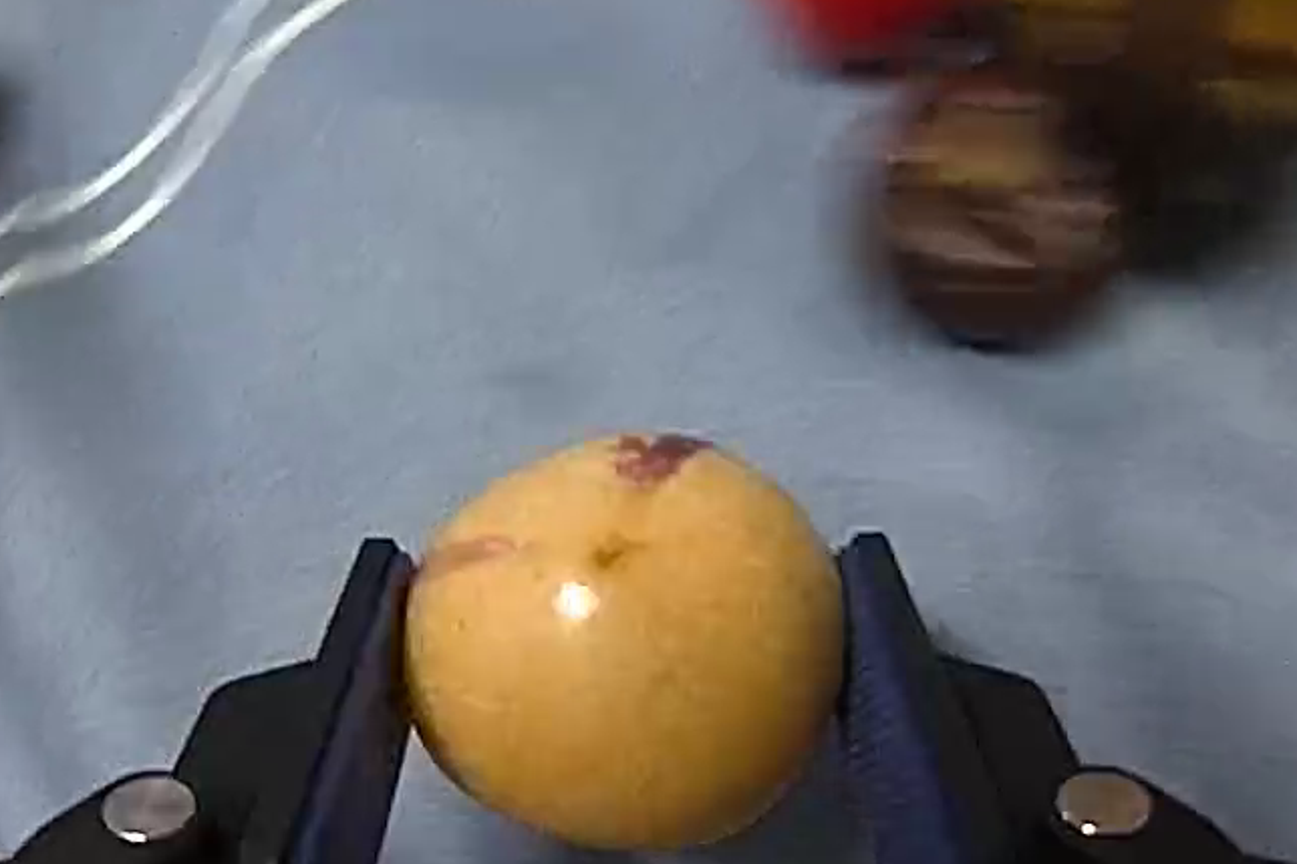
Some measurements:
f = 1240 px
Looking through the camera, the pale fruit is about 100 mm away.
Width-wise, the pale fruit comes in at 40 mm.
